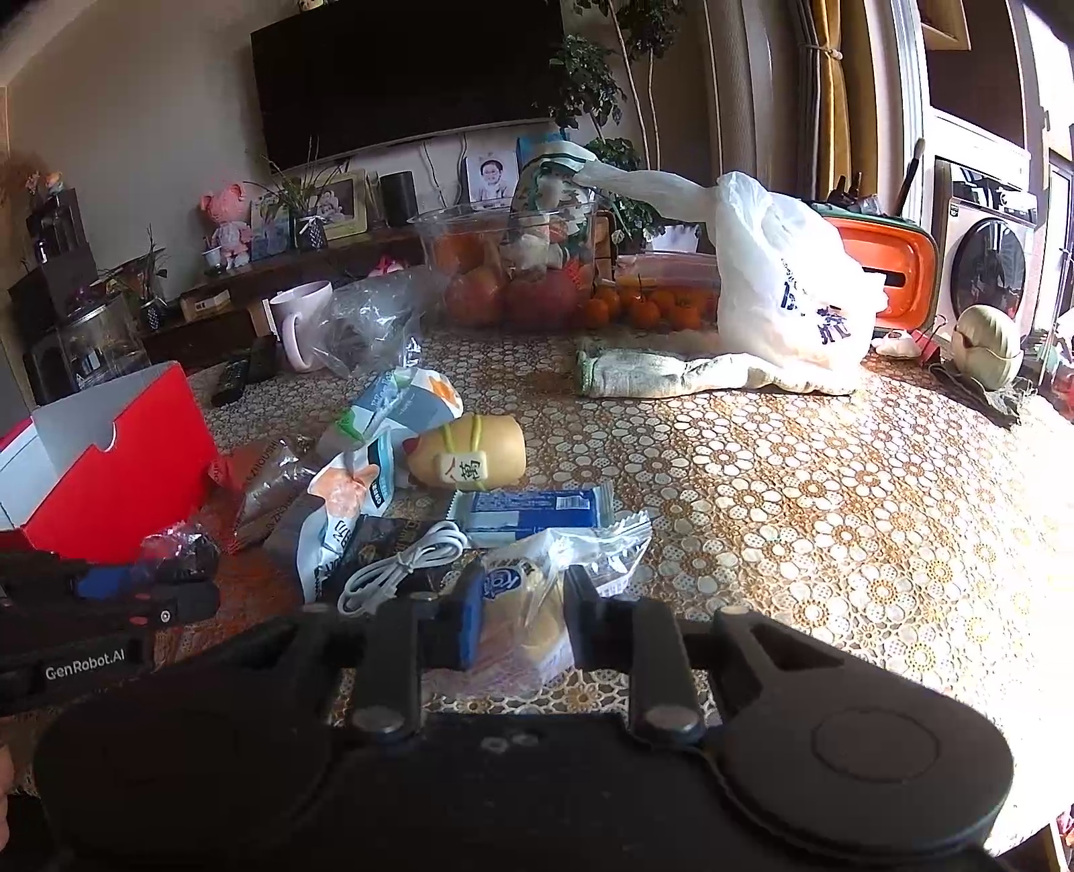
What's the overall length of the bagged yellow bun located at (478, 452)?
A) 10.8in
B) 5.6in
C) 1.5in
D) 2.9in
D
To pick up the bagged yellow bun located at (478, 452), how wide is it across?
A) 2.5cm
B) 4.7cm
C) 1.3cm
B
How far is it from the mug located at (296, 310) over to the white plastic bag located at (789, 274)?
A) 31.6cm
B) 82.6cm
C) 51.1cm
C
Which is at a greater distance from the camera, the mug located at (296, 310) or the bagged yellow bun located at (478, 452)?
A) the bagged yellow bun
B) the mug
B
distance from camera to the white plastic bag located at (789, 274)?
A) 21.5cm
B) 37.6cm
B
